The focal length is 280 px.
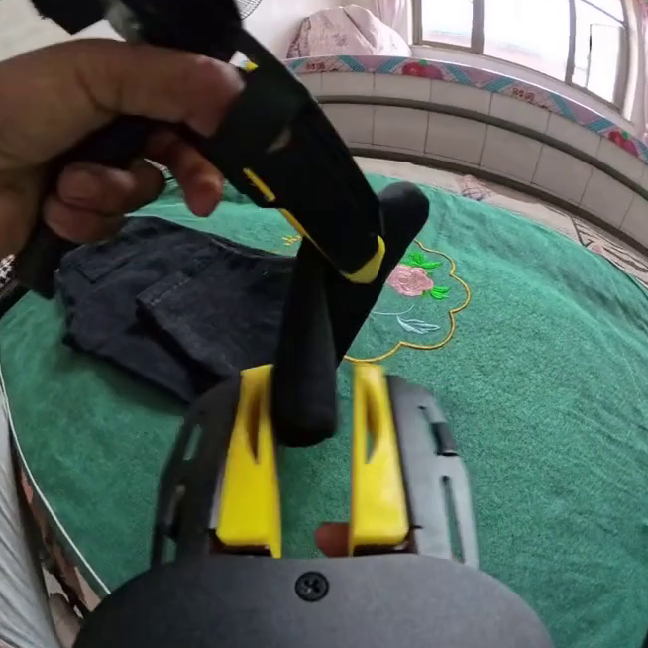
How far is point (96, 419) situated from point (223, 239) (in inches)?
16.56

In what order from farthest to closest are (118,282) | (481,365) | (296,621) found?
(118,282), (481,365), (296,621)

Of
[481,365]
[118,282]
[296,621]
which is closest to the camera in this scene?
[296,621]

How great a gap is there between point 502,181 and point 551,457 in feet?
5.16

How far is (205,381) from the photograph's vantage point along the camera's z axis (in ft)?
1.11

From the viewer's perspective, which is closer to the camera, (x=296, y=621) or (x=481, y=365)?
(x=296, y=621)

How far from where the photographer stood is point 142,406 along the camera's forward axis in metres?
0.32

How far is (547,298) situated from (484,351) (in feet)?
0.72

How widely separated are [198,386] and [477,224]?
0.66 metres

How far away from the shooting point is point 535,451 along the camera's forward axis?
0.804ft

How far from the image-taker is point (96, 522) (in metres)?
0.21

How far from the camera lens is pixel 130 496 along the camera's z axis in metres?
0.23

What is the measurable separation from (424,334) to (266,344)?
0.723 ft

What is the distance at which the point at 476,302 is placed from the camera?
1.362 feet

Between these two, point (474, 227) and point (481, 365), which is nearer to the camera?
point (481, 365)

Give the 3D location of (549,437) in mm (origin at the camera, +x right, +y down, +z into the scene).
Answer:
(275, 123, 253)

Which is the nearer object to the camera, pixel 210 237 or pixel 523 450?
pixel 523 450

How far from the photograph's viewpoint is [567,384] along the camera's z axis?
29.8 cm

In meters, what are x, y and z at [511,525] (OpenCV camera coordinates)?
(0.197, 0.195, 0.196)

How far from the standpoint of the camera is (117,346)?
392 mm

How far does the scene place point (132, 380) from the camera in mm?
351

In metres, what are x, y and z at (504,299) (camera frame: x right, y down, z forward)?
(0.301, -0.052, 0.416)

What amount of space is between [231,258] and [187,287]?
0.331 feet
